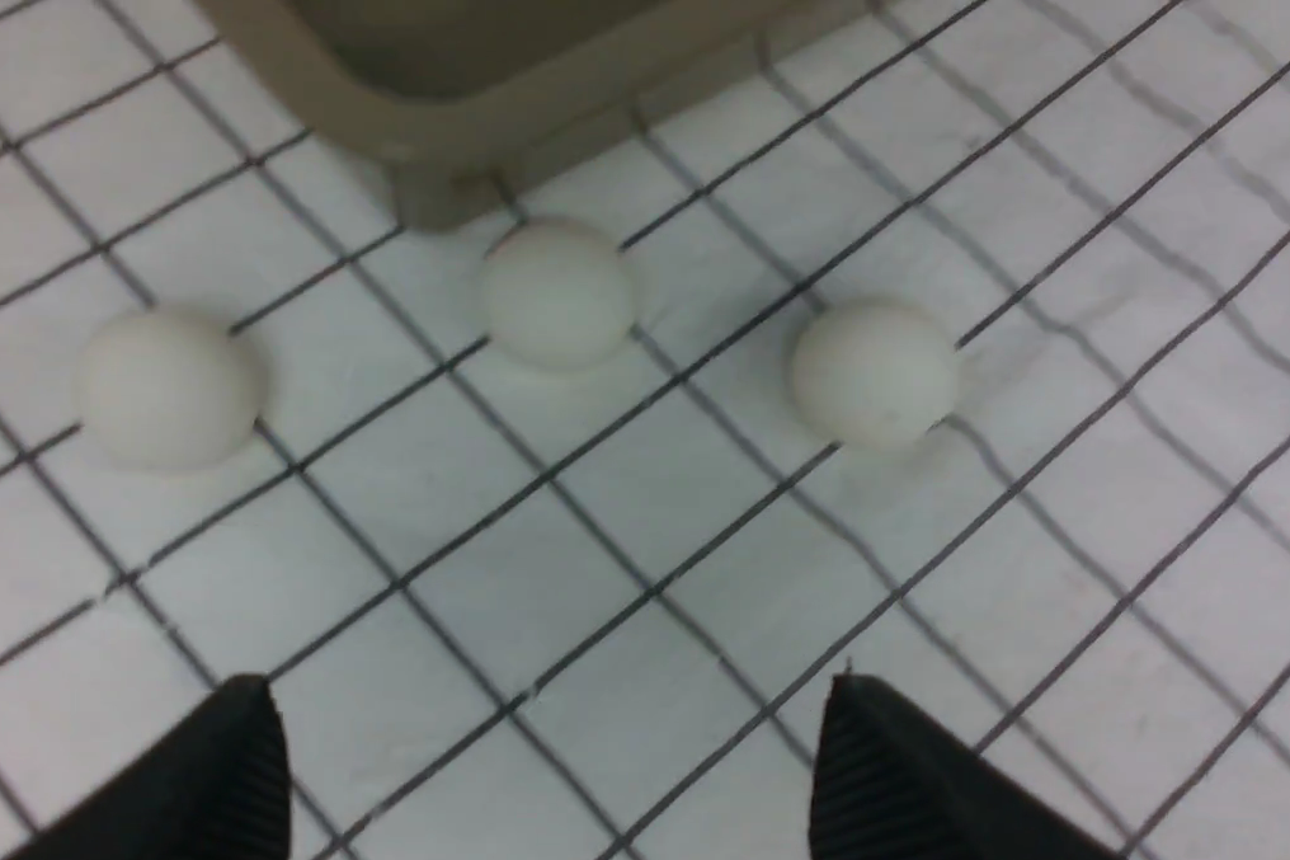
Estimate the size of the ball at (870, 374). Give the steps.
True size ≈ 4.2 cm
Endpoints: (791, 374), (959, 374)
Apparent size = 959 - 791 = 168 px
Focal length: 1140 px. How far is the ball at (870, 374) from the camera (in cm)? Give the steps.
Depth = focal length × true size / apparent size = 1140 × 4.2 / 168 = 28.5 cm
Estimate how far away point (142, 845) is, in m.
0.083
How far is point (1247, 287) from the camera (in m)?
0.360
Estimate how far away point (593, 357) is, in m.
0.297
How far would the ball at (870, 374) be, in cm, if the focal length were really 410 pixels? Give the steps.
Depth = focal length × true size / apparent size = 410 × 4.2 / 168 = 10.2 cm
